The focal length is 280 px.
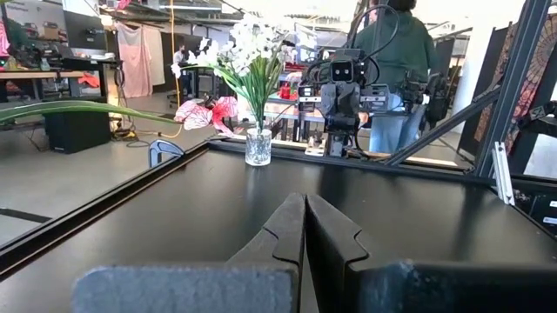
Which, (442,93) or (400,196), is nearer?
(400,196)

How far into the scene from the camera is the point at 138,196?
50.9 centimetres

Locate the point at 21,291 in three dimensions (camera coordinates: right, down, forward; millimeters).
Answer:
(-272, 140, 294)

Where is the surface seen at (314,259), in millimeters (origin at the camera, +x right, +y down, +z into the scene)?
(11, 31, 87)

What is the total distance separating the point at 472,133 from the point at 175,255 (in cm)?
436.2

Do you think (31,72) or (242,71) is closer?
(242,71)

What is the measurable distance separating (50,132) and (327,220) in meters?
3.928

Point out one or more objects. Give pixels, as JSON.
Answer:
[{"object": "clear vase", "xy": [258, 145]}]

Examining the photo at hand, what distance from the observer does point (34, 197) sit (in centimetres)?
215.7

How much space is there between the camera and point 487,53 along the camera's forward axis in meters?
3.537

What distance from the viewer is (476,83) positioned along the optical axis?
372.7 cm

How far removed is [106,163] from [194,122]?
3254 mm

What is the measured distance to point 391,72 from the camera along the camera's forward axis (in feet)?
5.786

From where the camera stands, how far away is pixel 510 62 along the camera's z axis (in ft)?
2.006

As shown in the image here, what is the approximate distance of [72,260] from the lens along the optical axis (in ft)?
1.123

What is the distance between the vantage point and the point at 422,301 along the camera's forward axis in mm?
36

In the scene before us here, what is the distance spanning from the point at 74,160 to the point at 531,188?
11.691ft

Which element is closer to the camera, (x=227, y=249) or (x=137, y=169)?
(x=227, y=249)
